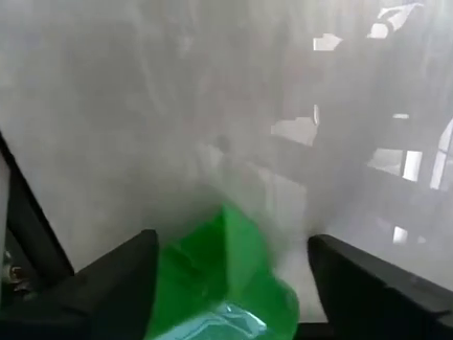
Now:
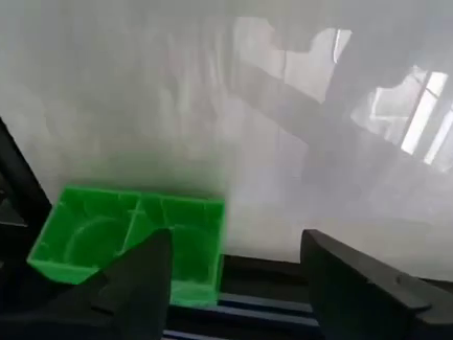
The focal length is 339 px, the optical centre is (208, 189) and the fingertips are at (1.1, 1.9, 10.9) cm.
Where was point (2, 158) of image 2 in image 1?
[33, 246]
